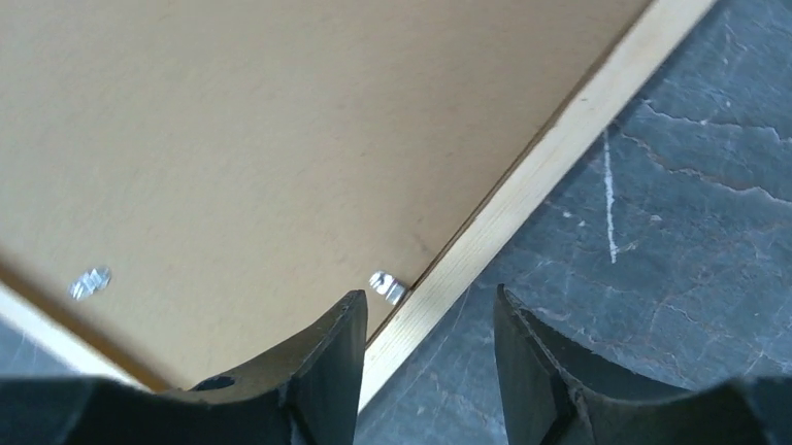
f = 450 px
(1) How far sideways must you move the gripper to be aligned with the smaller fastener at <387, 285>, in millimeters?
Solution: Left: 19 millimeters.
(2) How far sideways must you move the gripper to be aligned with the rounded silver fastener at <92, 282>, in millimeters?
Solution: Left: 156 millimeters.
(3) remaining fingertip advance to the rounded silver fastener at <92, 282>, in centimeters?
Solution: 3.5 centimeters.
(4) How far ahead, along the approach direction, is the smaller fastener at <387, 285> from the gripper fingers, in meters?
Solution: 0.026 meters.
